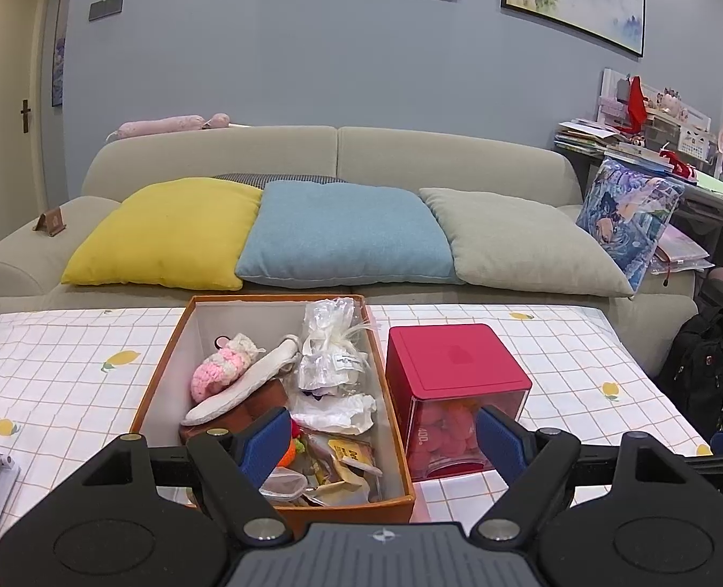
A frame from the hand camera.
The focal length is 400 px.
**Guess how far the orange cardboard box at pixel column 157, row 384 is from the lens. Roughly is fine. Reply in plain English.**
I'd estimate 33 cm.

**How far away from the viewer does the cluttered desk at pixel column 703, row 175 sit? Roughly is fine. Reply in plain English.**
Maybe 110 cm.

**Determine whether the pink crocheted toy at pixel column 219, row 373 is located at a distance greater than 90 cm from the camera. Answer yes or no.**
no

